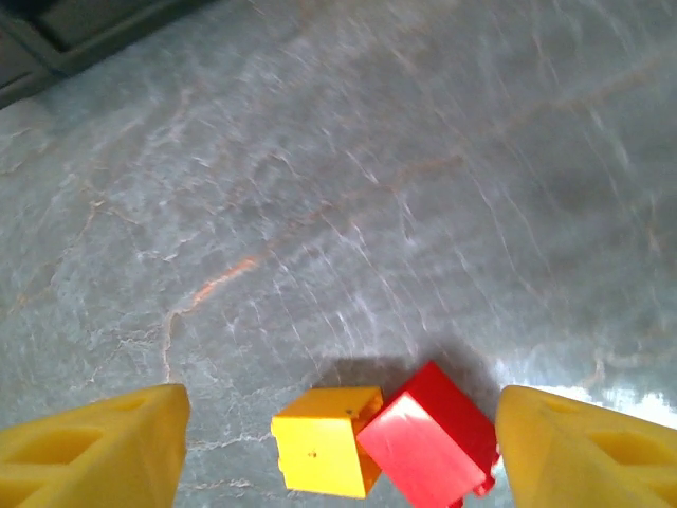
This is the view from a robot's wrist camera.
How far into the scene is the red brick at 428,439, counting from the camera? 5.7 in
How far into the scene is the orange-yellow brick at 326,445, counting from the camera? 6.5 in
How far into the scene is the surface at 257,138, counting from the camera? 7.9 in
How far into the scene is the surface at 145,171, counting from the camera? 9.5 in
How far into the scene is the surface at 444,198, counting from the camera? 6.4 in
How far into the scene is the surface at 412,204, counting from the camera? 6.7 in
